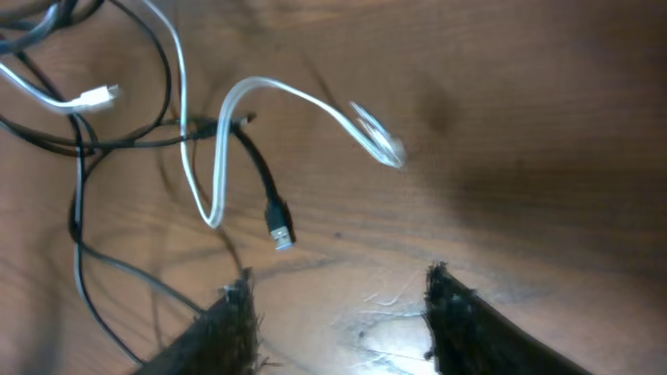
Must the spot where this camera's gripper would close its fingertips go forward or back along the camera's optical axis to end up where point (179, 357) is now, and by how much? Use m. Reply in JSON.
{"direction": "back", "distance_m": 0.036}

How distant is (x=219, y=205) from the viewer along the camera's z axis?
27.2 cm

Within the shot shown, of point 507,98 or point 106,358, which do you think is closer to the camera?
point 507,98

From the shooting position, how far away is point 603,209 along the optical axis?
0.530ft

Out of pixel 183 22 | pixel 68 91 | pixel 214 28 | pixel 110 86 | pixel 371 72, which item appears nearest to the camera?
pixel 371 72

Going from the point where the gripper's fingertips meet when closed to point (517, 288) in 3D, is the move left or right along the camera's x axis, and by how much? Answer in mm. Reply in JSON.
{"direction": "right", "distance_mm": 95}

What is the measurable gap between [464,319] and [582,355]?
0.128 metres

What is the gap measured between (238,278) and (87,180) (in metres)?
0.238

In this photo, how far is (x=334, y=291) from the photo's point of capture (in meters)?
0.214

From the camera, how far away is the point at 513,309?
0.556 feet

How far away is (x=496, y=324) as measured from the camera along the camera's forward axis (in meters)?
0.067

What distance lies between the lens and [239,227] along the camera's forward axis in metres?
0.258

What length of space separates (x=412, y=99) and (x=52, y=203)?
1.366 ft

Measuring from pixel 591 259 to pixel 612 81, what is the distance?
9.1 cm

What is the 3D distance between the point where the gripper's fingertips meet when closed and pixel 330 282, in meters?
0.124

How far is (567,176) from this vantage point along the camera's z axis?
17.1 centimetres

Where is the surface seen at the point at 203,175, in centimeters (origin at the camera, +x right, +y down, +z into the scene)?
(-10.7, -0.9, 28.6)

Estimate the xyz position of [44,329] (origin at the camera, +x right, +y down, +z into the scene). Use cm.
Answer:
(-29.6, 14.9, 34.6)

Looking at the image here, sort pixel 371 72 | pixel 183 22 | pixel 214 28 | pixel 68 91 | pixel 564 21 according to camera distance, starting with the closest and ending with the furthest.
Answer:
pixel 564 21 < pixel 371 72 < pixel 214 28 < pixel 183 22 < pixel 68 91

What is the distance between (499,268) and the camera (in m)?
0.176

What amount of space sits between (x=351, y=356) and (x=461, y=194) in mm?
115

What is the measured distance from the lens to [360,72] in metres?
0.238

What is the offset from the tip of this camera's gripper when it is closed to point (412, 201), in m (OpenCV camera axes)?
(0.049, -0.025, 0.109)

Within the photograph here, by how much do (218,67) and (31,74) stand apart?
1.217ft

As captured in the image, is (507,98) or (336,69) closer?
(507,98)

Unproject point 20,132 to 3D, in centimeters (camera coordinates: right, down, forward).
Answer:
(-42.2, -7.2, 45.6)

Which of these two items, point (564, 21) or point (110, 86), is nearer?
point (564, 21)
